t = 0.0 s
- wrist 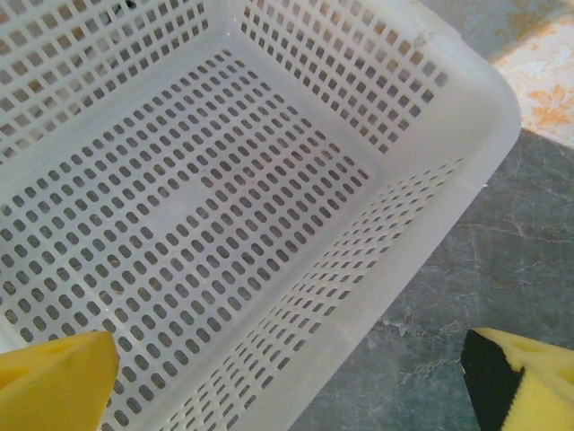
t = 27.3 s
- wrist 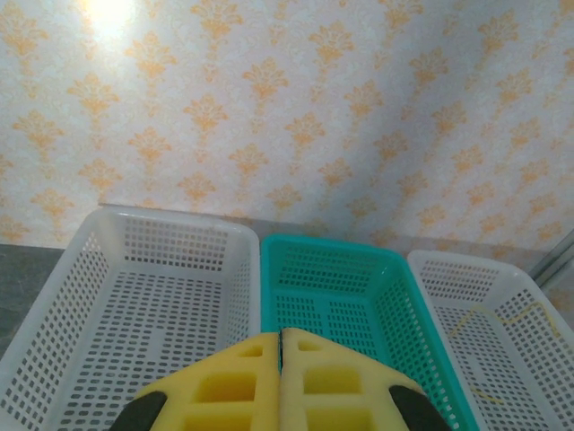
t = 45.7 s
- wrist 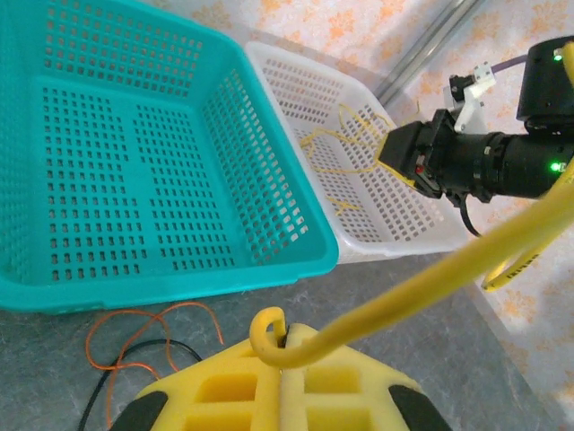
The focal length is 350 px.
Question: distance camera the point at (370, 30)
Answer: 0.619 meters.

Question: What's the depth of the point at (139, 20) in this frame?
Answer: 0.397 meters.

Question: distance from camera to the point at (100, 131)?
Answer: 0.389 meters.

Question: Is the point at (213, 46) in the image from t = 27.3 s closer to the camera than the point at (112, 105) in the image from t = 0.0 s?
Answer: No.

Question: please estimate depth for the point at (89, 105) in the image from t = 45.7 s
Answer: 0.403 meters.

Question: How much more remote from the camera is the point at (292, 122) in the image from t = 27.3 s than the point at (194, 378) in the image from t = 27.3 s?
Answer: 0.439 meters.

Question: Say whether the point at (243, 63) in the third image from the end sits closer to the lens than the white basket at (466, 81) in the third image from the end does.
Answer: No.

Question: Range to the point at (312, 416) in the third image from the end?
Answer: 0.230 meters.

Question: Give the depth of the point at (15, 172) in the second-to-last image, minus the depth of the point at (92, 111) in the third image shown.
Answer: 0.103 meters.

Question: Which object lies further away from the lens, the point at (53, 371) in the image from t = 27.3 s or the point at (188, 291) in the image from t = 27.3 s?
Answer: The point at (188, 291) in the image from t = 27.3 s.

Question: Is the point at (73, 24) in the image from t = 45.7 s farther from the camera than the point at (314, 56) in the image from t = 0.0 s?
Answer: Yes.

